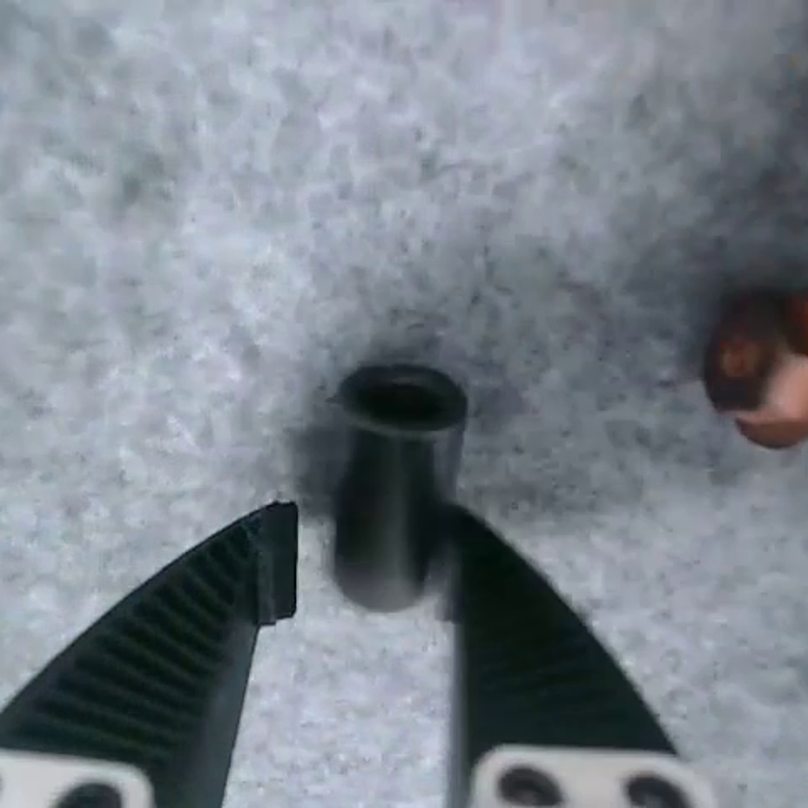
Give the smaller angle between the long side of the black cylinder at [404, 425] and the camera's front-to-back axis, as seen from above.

10°

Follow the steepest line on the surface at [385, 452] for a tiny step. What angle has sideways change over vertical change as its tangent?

63°

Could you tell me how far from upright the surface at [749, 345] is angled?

8°

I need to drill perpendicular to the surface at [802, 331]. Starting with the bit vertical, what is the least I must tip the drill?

56°

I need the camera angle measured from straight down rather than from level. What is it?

34°

